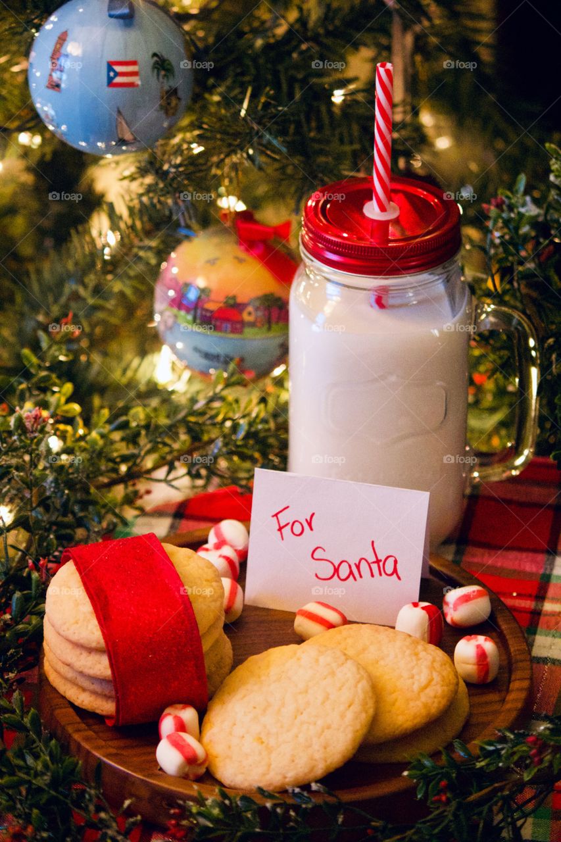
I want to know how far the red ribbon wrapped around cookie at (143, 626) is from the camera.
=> 0.543 meters
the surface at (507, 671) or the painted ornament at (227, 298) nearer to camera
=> The surface at (507, 671)
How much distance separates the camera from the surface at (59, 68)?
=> 0.639 meters
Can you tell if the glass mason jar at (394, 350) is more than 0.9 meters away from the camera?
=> No
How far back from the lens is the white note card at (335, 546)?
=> 0.626 meters
